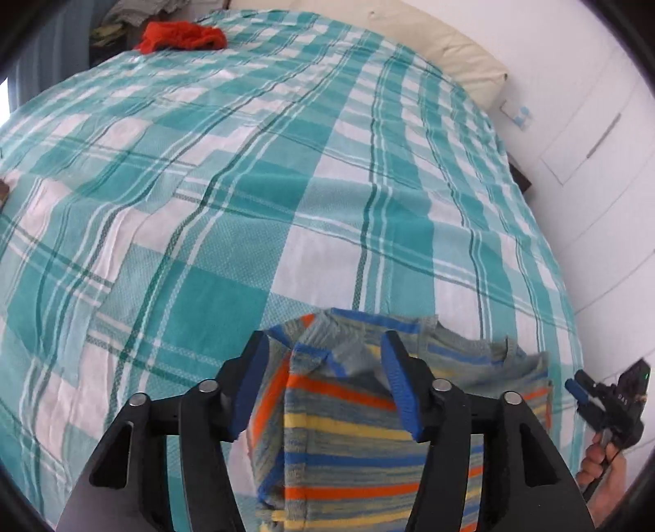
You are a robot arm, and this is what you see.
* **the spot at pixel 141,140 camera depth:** 0.241 metres
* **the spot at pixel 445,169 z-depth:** 0.492 metres
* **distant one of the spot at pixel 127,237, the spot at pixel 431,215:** the spot at pixel 431,215
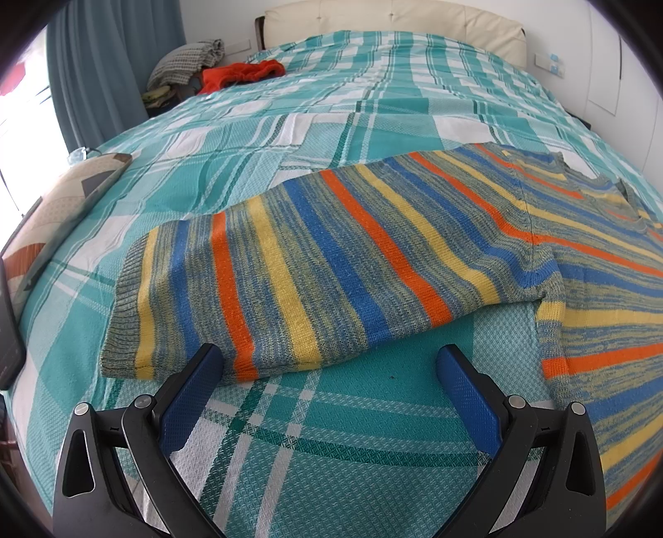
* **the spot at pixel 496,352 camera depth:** 0.085 metres
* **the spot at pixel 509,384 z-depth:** 0.075 metres
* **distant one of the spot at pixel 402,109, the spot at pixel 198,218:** the spot at pixel 402,109
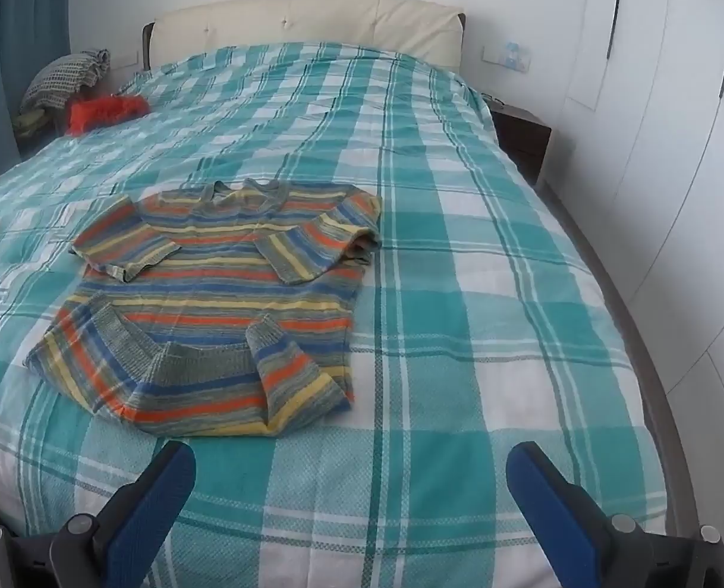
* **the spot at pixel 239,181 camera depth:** 0.568 metres
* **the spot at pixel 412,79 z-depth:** 1.327 metres
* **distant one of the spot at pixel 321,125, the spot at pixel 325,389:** the spot at pixel 321,125
